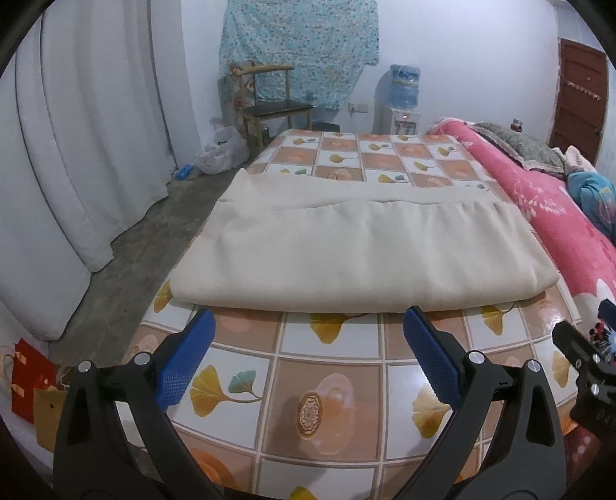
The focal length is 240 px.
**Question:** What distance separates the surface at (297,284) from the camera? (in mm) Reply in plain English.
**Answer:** The estimated depth of the surface at (297,284) from the camera is 220 millimetres.

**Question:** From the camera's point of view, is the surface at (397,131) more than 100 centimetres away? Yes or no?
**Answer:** Yes

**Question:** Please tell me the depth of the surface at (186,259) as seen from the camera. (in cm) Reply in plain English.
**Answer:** The distance between the lens and the surface at (186,259) is 25 centimetres.

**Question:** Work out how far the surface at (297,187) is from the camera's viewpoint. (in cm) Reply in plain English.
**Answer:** The surface at (297,187) has a depth from the camera of 34 centimetres.

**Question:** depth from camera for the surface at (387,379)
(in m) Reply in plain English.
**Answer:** The surface at (387,379) is at a depth of 0.18 metres.

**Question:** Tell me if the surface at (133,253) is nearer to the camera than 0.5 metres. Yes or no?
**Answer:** No

